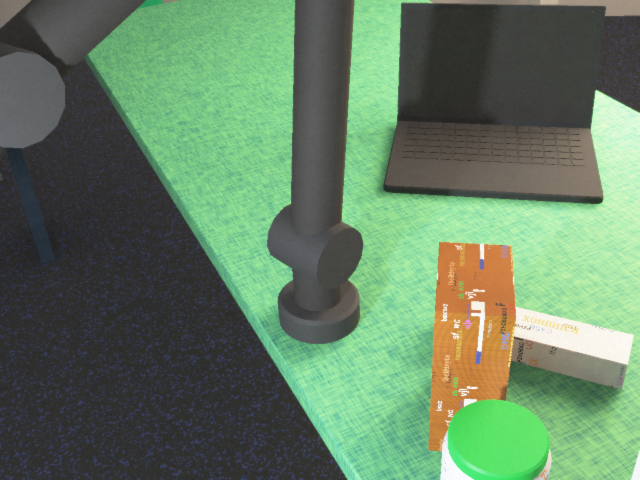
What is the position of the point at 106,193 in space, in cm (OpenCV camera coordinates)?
(-66.3, -14.4, 246.8)

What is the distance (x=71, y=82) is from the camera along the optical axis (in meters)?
3.164

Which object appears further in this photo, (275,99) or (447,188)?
(275,99)

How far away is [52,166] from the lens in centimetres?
262.2

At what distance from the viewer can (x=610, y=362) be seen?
80.0 centimetres

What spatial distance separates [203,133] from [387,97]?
32.7 cm

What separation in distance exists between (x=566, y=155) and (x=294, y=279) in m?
0.519

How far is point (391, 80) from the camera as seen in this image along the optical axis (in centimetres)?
144.3

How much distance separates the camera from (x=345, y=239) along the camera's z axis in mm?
832

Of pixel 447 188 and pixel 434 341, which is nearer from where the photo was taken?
pixel 434 341

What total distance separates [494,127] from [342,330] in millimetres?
526

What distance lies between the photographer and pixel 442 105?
4.154 feet

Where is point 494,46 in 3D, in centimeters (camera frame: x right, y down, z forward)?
(26.8, -29.7, 122.0)

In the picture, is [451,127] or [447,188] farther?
[451,127]

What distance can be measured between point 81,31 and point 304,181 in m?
0.282

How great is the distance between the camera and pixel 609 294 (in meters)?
0.935

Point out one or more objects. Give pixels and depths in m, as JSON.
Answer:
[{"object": "box", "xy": [470, 330], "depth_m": 0.666}]

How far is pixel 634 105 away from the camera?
277.2 cm
